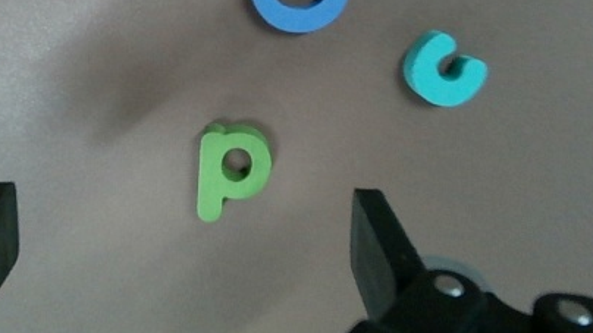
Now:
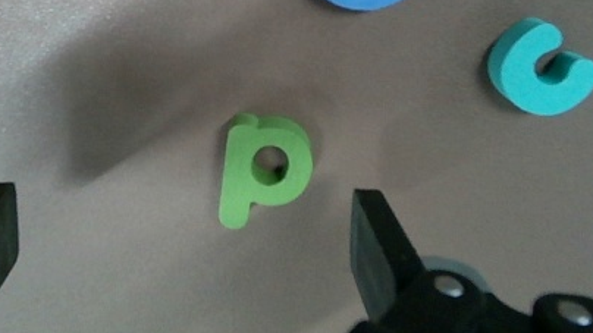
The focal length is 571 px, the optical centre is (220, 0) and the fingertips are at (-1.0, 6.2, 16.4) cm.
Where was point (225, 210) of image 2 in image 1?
[202, 206]
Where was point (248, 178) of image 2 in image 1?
[220, 176]
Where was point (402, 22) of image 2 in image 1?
[333, 40]
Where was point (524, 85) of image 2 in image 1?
[431, 83]
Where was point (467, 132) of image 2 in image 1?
[391, 126]
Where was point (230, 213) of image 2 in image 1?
[206, 208]
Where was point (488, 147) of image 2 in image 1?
[409, 136]
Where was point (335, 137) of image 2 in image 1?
[287, 138]
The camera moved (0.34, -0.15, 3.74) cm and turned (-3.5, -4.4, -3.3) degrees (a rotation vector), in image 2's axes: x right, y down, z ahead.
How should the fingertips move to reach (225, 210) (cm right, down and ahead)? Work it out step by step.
Match in image 1: (202, 206)
Lens distortion: small
Corrected for the turn = (202, 206) rotated by (3.5, 4.4, 3.3) degrees = (235, 167)
Parallax in y = 167 - 210 = -43 px
Pixels from centre = 167 - 0 = 167 px
Depth = (focal length · move down - pixels from centre · move ahead) / parallax = (571 · (-0.15) - 167 · 3.74) / (-43) = (-85.65 - 624.58) / (-43) = -710.23 / (-43) = 16.5 cm
Right of the camera = (x - centre x) · depth / focal length = (225 - 220) · 16.5 / 571 = 0.1 cm
Down from the camera = (y - centre y) · depth / focal length = (210 - 0) · 16.5 / 571 = 6.1 cm
Offset = (right, down, depth) - fingertips = (0.1, 6.1, 16.5) - (-1.0, 6.2, 16.4) = (1.1, -0.1, 0.1) cm
Would closing now pinch that exact spot? yes
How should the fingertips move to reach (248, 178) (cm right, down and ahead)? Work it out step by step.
Match in image 1: (220, 176)
Lens distortion: small
Corrected for the turn = (220, 176) rotated by (3.5, 4.4, 3.3) degrees = (255, 140)
Parallax in y = 140 - 178 = -38 px
Pixels from centre = 140 - 0 = 140 px
Depth = (focal length · move down - pixels from centre · move ahead) / parallax = (571 · (-0.15) - 140 · 3.74) / (-38) = (-85.65 - 523.6) / (-38) = -609.25 / (-38) = 16.0 cm
Right of the camera = (x - centre x) · depth / focal length = (248 - 220) · 16.0 / 571 = 0.8 cm
Down from the camera = (y - centre y) · depth / focal length = (178 - 0) · 16.0 / 571 = 5.0 cm
Offset = (right, down, depth) - fingertips = (0.8, 5.0, 16.0) - (-1.0, 6.2, 16.4) = (1.8, -1.2, -0.4) cm
Would closing now pinch that exact spot? maybe
